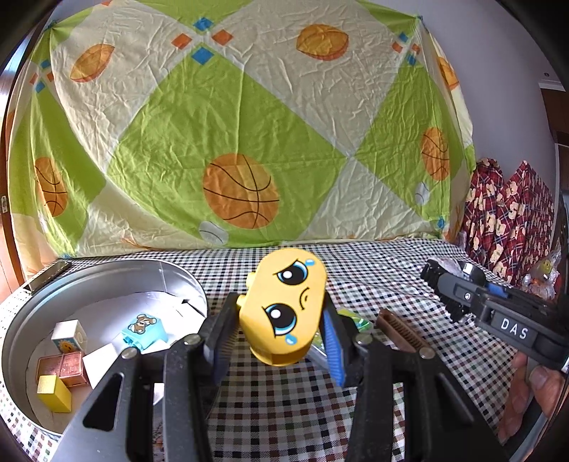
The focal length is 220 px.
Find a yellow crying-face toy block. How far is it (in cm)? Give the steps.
Location: (281, 307)
Edges: (248, 291), (319, 320)
Span in pixels = √((319 - 248)² + (320 - 291)²) = 77 px
Actual span ≈ 3.8 cm
Distance = focal length · actual span / span in pixels = 220 · 3.8 / 77 = 10.9 cm
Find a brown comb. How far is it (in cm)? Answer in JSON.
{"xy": [405, 339], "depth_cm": 19.6}
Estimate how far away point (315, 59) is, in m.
0.347
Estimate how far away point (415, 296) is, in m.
0.289
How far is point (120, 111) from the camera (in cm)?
30.1
